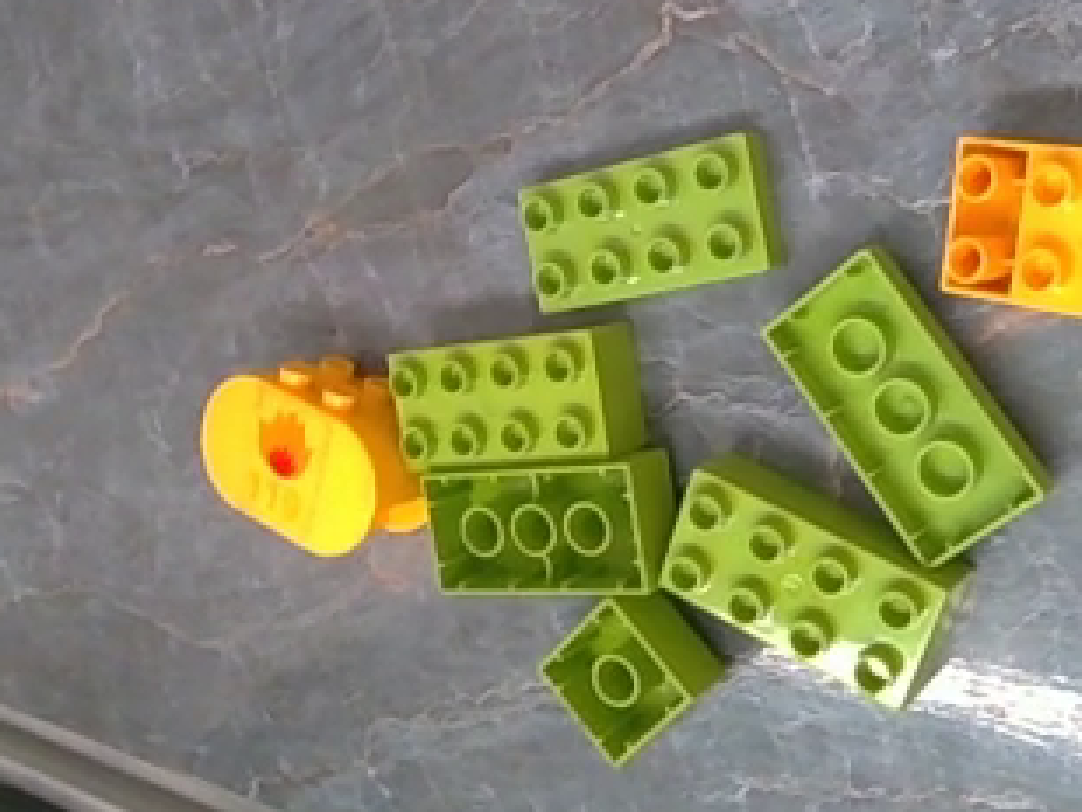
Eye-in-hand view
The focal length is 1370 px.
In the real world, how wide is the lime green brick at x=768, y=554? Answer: 34 millimetres
